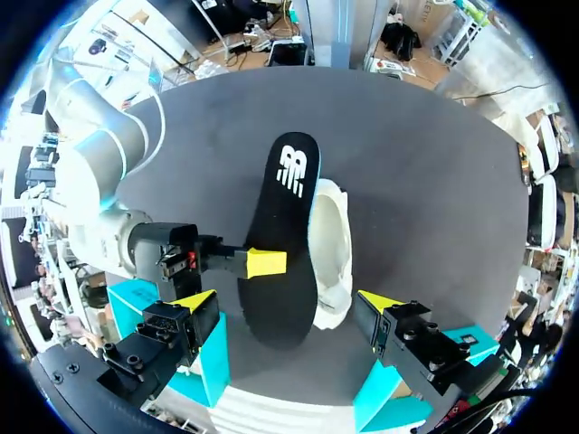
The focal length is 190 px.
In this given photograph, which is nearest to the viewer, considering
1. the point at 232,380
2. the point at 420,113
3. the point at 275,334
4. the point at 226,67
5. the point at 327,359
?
the point at 275,334

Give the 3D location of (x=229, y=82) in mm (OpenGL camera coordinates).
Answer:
(-158, 376, -400)

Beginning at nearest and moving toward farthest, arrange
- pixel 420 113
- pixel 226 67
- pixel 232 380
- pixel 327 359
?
pixel 420 113
pixel 327 359
pixel 232 380
pixel 226 67

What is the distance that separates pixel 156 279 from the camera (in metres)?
0.17

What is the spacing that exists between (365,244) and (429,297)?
9.00 inches

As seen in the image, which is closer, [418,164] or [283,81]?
[418,164]

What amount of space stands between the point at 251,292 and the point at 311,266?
72 mm

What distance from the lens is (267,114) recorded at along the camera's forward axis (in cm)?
38.8

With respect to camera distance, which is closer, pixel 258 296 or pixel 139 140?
pixel 258 296

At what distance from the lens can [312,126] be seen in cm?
37.3

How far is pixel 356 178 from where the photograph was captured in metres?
0.36

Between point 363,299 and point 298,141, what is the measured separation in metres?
0.18

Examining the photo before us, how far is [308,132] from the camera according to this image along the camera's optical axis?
37.5 cm

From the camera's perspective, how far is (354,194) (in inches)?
14.42

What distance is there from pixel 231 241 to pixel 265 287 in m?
0.24

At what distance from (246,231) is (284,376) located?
16.77 inches

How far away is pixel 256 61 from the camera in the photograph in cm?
114.6

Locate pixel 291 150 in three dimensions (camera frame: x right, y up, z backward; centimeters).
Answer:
(0.5, 7.9, -20.3)

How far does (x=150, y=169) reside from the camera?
454 millimetres

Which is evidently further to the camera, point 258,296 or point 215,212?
point 215,212

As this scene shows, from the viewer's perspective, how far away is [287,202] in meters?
0.20

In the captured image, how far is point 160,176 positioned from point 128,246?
0.36 meters

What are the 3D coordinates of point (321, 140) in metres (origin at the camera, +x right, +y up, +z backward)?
(0.071, 0.170, -0.372)
